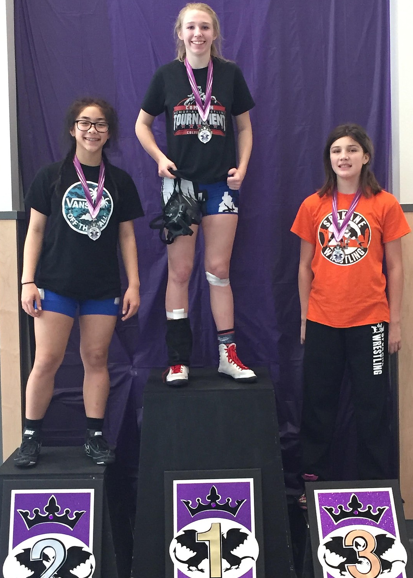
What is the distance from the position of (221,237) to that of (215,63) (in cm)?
70

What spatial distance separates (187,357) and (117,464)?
538 millimetres

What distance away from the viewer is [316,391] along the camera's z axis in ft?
7.34

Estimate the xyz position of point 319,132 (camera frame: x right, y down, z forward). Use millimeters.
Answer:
(517, -715, 2508)

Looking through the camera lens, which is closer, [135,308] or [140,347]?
[135,308]

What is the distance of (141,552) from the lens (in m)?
1.96

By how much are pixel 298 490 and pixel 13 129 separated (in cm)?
208

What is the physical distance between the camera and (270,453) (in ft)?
6.60

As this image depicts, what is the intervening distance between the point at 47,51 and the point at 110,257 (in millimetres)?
1071

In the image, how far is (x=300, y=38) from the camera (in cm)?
246

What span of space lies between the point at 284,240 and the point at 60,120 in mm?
1159

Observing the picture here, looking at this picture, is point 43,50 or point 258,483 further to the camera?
point 43,50

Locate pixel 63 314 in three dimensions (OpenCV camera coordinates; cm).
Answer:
(-54, 9, 205)

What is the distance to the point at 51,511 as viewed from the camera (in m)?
1.91

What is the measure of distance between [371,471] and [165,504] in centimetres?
84

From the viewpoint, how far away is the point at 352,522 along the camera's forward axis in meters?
1.95

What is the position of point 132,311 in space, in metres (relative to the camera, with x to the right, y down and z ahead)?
(-0.29, 0.09, 2.13)

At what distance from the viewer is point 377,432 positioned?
7.14ft

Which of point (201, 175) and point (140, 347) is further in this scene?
point (140, 347)

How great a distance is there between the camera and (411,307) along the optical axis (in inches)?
93.7

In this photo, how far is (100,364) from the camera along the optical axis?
2.14 metres
